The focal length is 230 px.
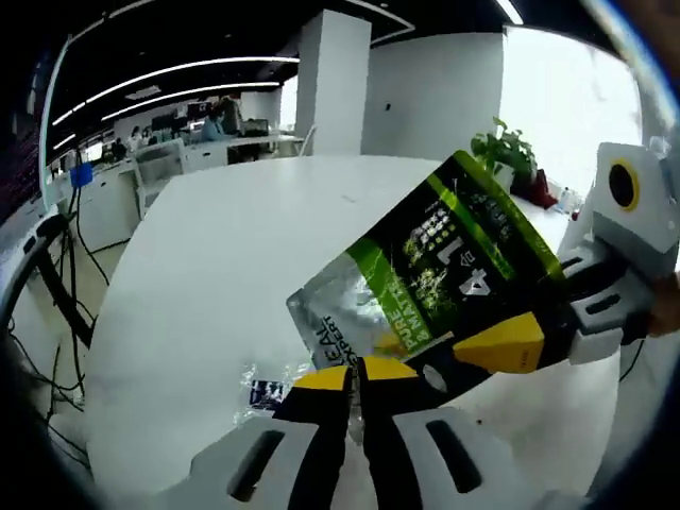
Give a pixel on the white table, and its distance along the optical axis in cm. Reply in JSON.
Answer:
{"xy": [214, 266], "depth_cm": 23.4}

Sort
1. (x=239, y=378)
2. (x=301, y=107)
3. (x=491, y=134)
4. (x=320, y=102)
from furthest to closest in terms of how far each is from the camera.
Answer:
(x=301, y=107) > (x=320, y=102) > (x=491, y=134) > (x=239, y=378)

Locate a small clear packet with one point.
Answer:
(266, 391)

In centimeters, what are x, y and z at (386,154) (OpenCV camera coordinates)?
(63.7, -154.9, 318.9)

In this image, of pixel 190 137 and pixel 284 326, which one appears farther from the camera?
pixel 190 137

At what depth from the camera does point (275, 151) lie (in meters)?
2.94

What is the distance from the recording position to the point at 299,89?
2.39 metres

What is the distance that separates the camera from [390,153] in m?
3.12

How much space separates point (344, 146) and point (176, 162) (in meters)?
2.10

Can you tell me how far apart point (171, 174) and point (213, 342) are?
1.68 meters

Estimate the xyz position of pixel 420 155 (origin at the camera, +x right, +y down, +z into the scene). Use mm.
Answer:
(1020, -1348, 2722)

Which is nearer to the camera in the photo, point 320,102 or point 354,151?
point 320,102

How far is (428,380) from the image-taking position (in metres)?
0.10

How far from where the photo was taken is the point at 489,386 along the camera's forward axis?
131mm

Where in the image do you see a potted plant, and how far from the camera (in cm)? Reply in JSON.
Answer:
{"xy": [504, 149], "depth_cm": 73.5}

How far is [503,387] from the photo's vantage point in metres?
0.13

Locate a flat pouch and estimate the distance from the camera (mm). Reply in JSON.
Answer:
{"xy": [425, 271], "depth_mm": 117}

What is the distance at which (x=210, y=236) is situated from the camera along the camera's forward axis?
0.29m

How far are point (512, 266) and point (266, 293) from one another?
0.659ft

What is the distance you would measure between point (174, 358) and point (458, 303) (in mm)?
205

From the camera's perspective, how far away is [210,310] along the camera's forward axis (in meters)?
0.18
